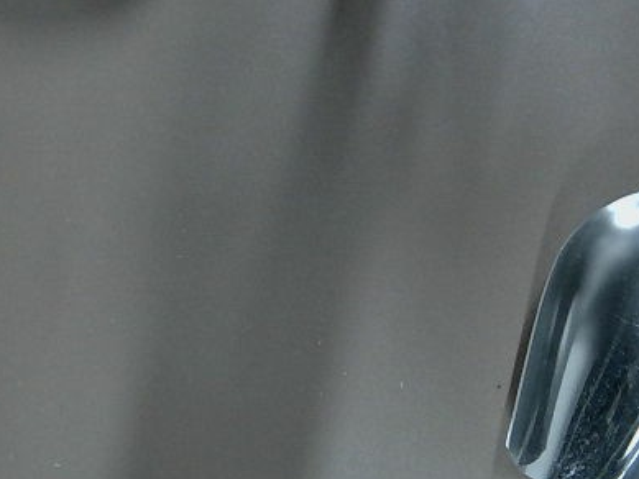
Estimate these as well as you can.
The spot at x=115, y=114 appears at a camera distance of 376 mm.
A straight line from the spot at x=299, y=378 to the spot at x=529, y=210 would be 134 mm long.
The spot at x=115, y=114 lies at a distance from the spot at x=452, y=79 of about 161 mm.
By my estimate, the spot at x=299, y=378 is 357 mm from the camera.
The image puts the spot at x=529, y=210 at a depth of 351 mm.
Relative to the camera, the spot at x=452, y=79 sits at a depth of 360 mm.
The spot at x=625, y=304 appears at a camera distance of 321 mm.
